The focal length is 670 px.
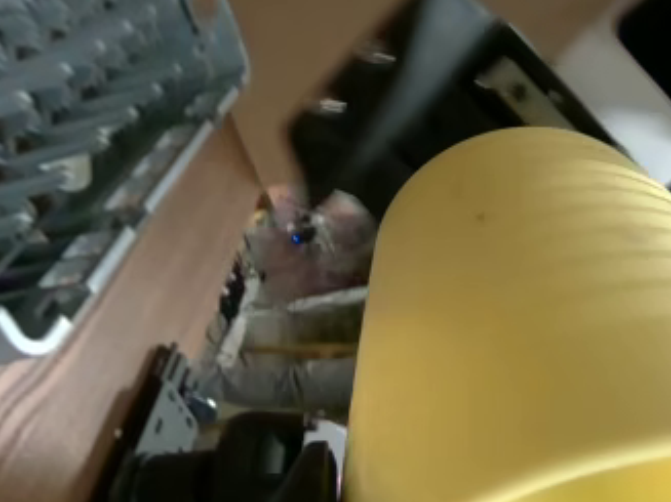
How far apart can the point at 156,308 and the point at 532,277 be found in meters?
0.602

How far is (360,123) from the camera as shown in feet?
0.584

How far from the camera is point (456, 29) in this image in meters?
0.168

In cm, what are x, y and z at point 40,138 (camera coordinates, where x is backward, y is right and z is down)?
(-50.4, -22.2, -8.5)

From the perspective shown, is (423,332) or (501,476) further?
(423,332)

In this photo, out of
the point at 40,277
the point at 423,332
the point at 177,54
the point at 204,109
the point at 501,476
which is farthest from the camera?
the point at 177,54

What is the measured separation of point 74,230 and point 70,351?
0.374 feet

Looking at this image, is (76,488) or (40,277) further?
(76,488)

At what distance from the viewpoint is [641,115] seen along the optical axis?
0.184m

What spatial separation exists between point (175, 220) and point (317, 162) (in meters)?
0.565

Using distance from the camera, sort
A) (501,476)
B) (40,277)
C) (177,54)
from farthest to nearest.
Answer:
(177,54)
(40,277)
(501,476)

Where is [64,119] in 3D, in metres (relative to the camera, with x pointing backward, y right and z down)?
(-0.527, -0.213, -0.104)

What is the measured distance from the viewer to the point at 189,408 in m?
0.621

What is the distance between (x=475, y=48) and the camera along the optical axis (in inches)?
7.47

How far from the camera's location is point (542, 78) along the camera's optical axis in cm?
19.0

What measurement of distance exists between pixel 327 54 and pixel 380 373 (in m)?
0.810

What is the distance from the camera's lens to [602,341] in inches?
2.69

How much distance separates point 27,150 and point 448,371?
1.611 feet

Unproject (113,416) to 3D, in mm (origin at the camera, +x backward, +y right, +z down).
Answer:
(-555, -182, 137)

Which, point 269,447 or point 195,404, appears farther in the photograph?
point 195,404

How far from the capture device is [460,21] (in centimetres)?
16.9

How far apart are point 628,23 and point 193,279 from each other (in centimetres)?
61.0

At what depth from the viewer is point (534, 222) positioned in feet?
0.309
